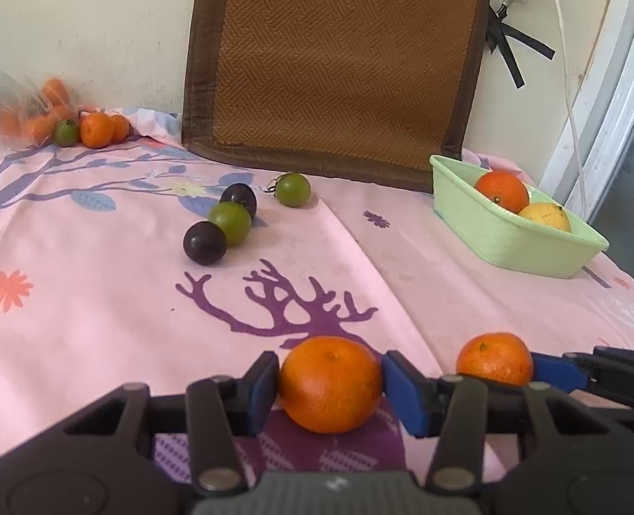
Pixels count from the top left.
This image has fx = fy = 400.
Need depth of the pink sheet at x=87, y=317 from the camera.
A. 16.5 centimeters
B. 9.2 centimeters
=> A. 16.5 centimeters
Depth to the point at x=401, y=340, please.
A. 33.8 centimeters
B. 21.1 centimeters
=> B. 21.1 centimeters
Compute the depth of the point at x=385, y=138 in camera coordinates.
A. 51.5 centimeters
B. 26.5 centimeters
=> A. 51.5 centimeters
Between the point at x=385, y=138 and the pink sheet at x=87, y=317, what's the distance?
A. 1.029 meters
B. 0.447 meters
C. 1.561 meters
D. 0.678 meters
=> B. 0.447 meters
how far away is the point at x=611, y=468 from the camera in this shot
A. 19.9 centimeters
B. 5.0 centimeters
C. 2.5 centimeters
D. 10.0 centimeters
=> B. 5.0 centimeters
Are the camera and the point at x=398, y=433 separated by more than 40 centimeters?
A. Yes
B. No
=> B. No
